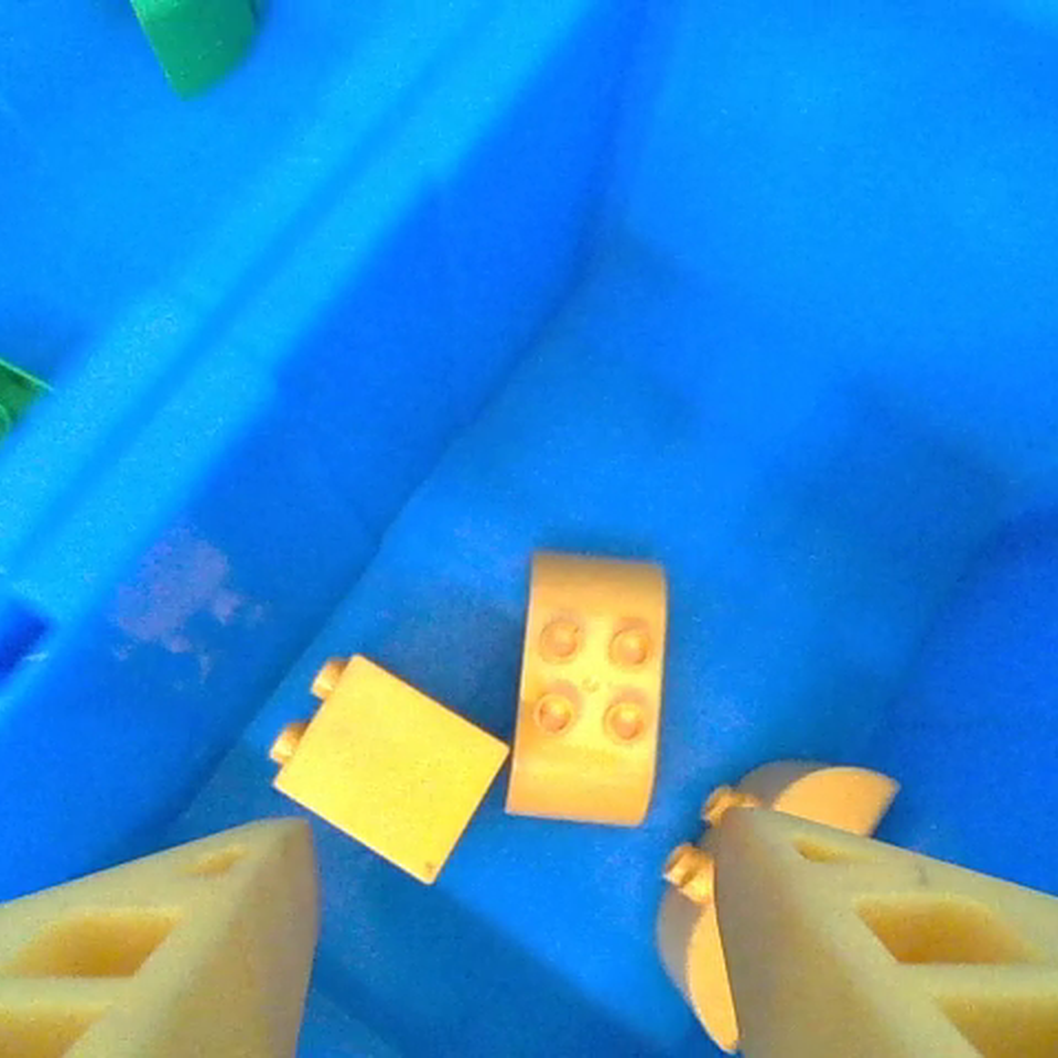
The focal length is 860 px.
Input: Which of the two gets the smaller horizontal pixel coordinate, the square orange brick located at x=391, y=770 or the rounded orange brick located at x=589, y=691?
Output: The square orange brick.
Input: Setting something down next to the rounded orange brick located at x=589, y=691 but not between the rounded orange brick located at x=589, y=691 and the square orange brick located at x=391, y=770, which side of the rounded orange brick located at x=589, y=691 should it go, left or right?
Output: Right.
